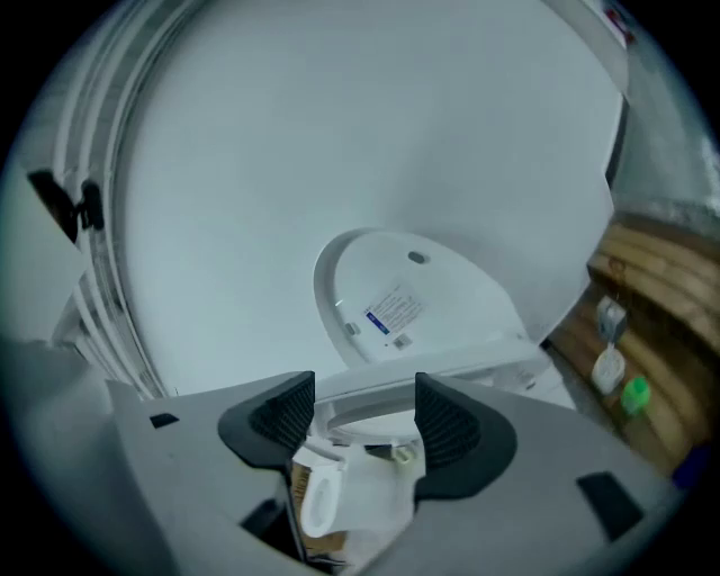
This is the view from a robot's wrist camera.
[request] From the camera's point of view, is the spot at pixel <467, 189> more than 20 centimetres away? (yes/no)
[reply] Yes.
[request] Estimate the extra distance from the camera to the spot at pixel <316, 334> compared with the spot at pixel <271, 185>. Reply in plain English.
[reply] The spot at pixel <316, 334> is farther from the camera than the spot at pixel <271, 185> by 12.3 centimetres.
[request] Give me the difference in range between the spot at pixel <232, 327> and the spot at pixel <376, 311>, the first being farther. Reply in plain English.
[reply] Relative to the camera, the spot at pixel <232, 327> is deeper than the spot at pixel <376, 311> by 16.3 centimetres.
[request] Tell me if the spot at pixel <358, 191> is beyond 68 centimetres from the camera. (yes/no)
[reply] No.
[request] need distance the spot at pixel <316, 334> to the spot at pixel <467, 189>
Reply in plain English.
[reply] Going straight from the spot at pixel <316, 334> to the spot at pixel <467, 189> covers 60.7 centimetres.
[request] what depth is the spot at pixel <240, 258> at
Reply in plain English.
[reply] The depth at the spot at pixel <240, 258> is 50.5 centimetres.
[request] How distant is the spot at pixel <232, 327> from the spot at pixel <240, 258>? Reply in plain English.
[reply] The straight-line distance between the spot at pixel <240, 258> and the spot at pixel <232, 327> is 32.6 centimetres.
